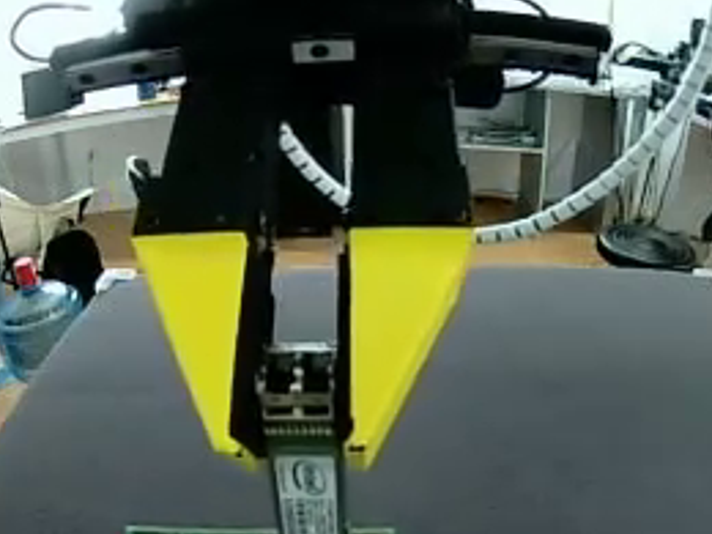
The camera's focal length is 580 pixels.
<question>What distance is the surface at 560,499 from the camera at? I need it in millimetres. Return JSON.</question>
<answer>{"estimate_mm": 307}</answer>
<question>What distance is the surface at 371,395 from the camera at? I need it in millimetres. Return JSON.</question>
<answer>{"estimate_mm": 110}</answer>
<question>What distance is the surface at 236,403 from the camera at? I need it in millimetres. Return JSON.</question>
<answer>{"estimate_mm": 111}</answer>
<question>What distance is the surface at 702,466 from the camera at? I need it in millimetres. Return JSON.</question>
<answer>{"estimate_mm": 323}</answer>
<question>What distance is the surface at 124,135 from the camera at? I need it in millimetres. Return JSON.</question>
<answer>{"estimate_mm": 2859}</answer>
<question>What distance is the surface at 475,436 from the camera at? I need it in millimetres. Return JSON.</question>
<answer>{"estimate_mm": 361}</answer>
